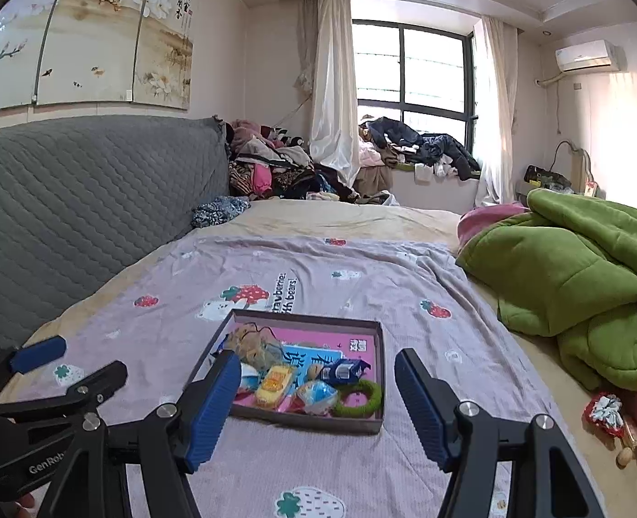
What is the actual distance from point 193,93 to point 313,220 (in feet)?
4.250

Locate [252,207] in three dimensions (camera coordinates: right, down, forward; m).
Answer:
(-0.377, -0.300, 1.569)

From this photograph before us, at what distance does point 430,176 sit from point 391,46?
181.4cm

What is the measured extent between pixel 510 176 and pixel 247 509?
9.708 ft

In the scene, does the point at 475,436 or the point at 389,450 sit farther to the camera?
the point at 389,450

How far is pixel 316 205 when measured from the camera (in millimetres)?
1586

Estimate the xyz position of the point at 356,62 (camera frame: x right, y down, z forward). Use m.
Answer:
(0.453, -2.422, 2.794)

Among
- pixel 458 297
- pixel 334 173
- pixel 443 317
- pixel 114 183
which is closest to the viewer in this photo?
pixel 443 317

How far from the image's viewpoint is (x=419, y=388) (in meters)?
0.087

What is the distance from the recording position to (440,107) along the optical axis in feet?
9.310

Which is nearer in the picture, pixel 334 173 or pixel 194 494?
pixel 194 494

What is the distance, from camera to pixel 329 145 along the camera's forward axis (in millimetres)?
2289

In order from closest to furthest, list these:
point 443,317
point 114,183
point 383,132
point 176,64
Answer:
point 443,317 < point 114,183 < point 176,64 < point 383,132

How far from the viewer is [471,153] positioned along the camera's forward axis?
291.8cm

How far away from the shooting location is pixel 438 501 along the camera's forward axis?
8.14 inches

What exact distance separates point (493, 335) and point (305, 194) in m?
1.631

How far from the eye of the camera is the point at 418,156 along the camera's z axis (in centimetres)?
257.5

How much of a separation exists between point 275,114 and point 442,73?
2.162 metres

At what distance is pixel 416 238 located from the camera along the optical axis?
3.556ft

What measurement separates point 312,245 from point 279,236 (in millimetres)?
219

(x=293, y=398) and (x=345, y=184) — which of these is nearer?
(x=293, y=398)

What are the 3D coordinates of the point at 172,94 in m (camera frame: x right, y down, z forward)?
(-0.874, -1.016, 1.313)

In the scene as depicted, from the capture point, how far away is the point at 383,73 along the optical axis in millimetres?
2800
